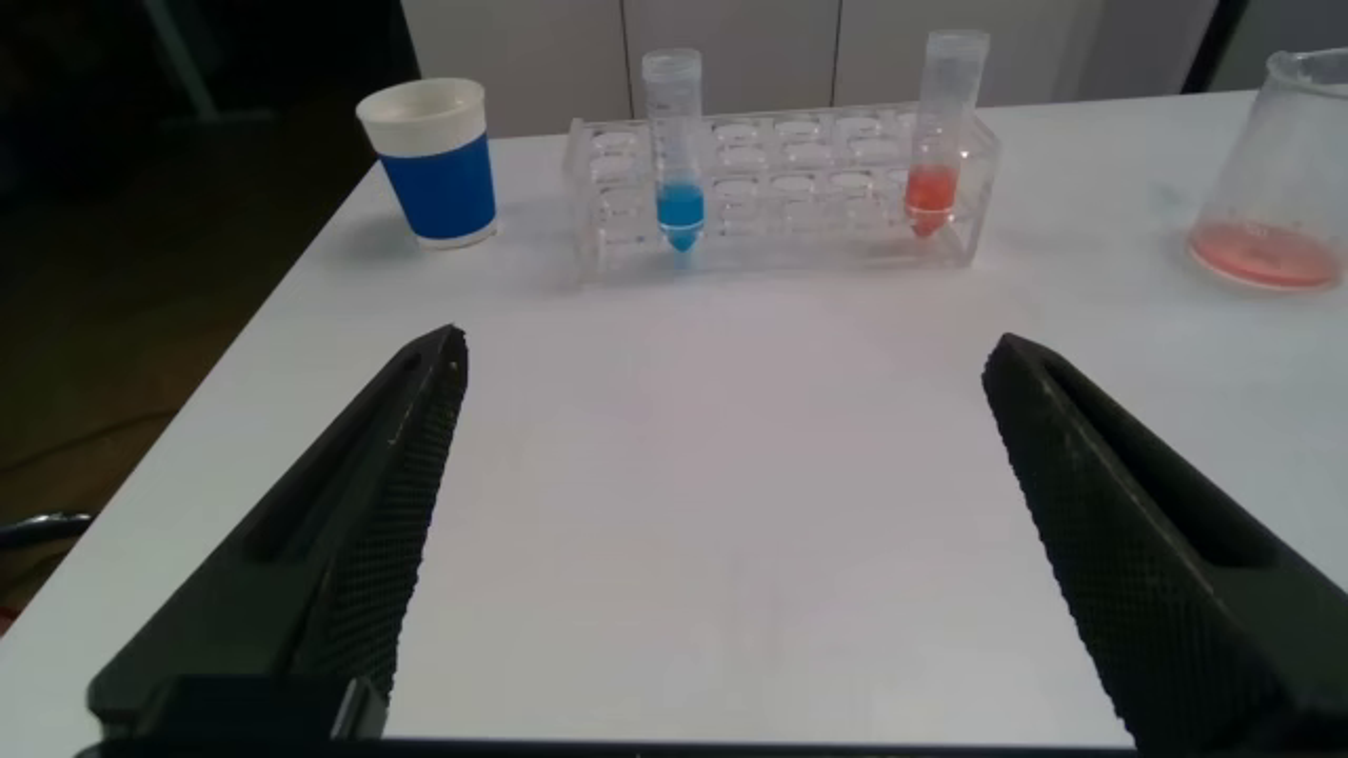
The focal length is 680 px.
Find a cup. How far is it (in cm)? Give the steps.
Pixel: (456, 192)
Edge pixels: (417, 80), (435, 248)
Apparent span = √((435 − 417)² + (248 − 80)²) = 169 px
True span ≈ 10.9 cm
Depth = focal length × true span ÷ apparent span = 680 × 10.9 ÷ 169 = 43.9 cm
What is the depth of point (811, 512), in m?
0.280
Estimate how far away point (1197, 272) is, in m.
0.387
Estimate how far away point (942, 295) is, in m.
0.386
